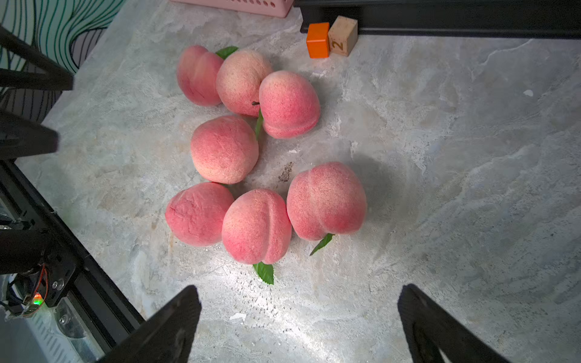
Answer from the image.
The gripper's remaining advance to be level with the pale wooden cube near (342, 35) is ten inches.
The left/right displacement of the pale wooden cube near (342, 35) relative to the tool tip is two inches to the right.
Aiming the tool tip at the orange cube near (318, 40) without moving forward requires one inch to the right and five inches up.
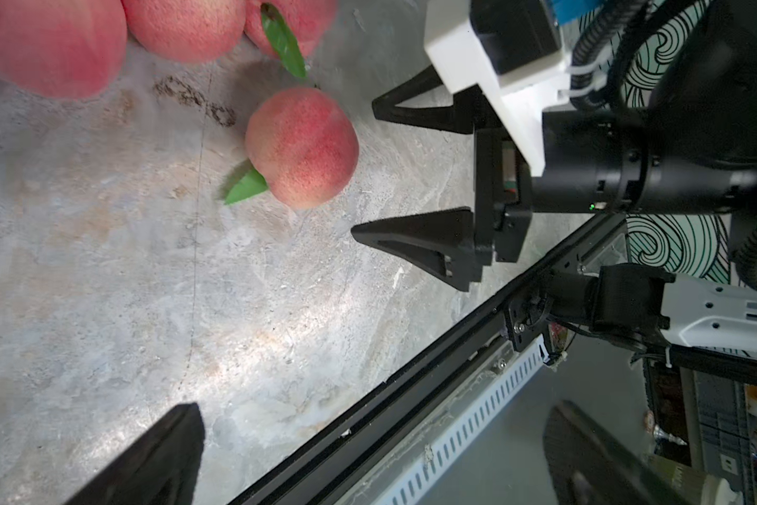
The gripper's remaining advance to be level with the single peach near (301, 147) is seven inches.
The left/right displacement of the single peach near (301, 147) relative to the tool tip is two inches to the left.
